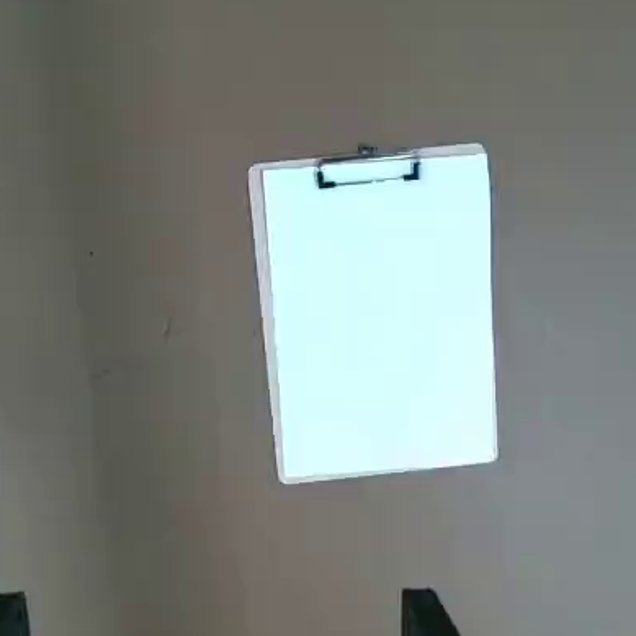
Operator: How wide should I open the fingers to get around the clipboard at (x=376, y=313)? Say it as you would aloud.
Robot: twenty-two centimetres
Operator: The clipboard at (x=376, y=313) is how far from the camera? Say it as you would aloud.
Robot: sixty-one centimetres
